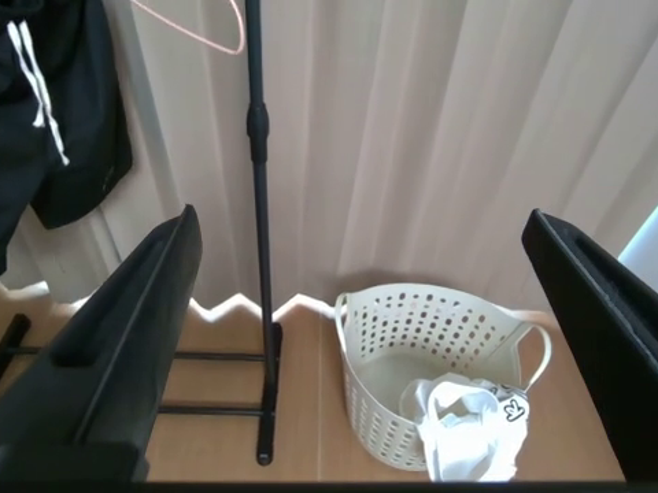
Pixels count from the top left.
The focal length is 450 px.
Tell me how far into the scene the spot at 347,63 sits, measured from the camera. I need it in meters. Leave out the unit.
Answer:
0.899
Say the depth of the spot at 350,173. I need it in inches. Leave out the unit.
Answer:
42.7
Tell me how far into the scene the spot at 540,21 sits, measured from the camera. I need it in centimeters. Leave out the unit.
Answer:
82.9
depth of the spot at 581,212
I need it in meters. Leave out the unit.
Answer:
1.206
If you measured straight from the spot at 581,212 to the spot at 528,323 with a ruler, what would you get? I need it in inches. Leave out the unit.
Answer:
16.6
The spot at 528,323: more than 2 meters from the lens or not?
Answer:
no
